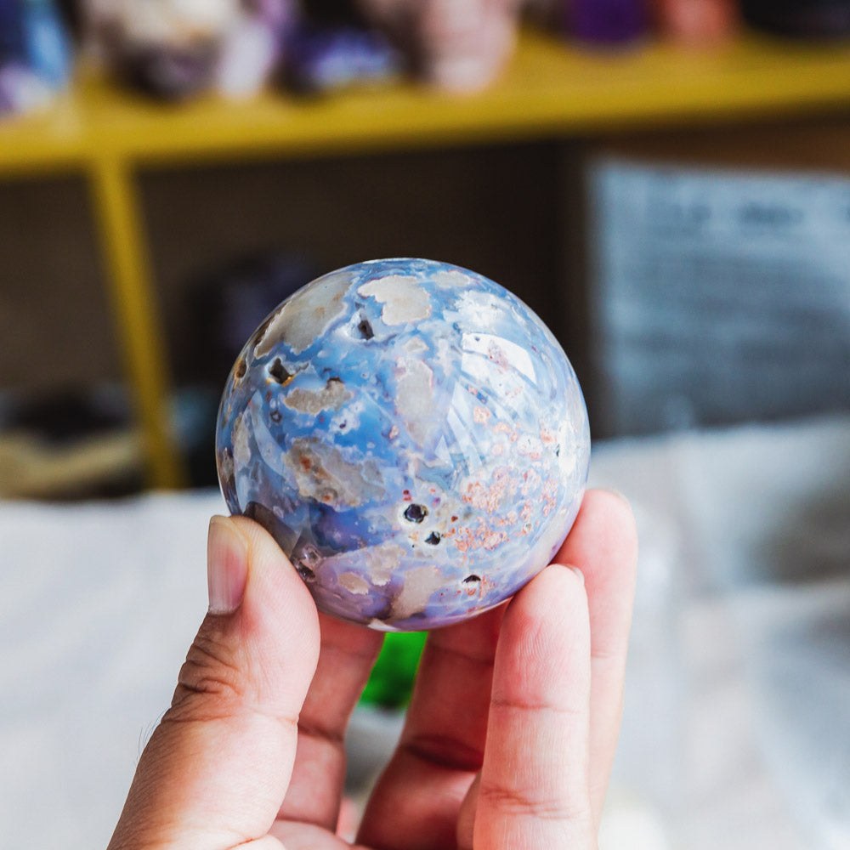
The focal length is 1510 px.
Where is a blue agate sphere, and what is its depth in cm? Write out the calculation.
Location: (405, 440)
Endpoints: (274, 310), (535, 573)
Size in pixels = sqrt((535 - 274)^2 + (573 - 310)^2) = 371 px
Actual size: about 6.2 cm
Distance = focal length * actual size / size in pixels = 1510 * 6.2 / 371 = 25.2 cm
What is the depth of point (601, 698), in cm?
29.7
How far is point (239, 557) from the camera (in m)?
0.249
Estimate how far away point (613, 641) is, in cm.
29.7
